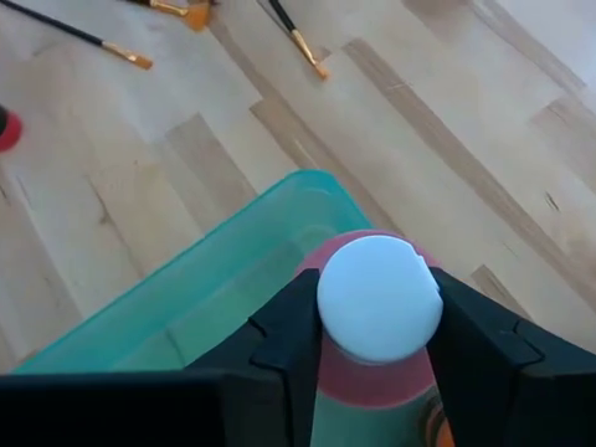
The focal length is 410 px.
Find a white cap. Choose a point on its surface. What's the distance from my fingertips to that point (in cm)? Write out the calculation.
Where the fingertips would meet: at (381, 289), depth ≈ 10.9 cm
White cap: at (378, 298), depth ≈ 8.8 cm
Forward = object depth - fingertip depth = 8.8 - 10.9 = -2.1 cm
Right of the fingertips ≈ -0.3 cm
Down from the fingertips ≈ -0.1 cm
Straight-line distance = sqrt(forward^2 + right^2 + down^2) = sqrt((-2.1)^2 + (-0.3)^2 + (-0.1)^2) = 2.1 cm
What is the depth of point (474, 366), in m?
0.073
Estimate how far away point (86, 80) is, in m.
0.299
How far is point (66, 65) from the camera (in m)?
0.304
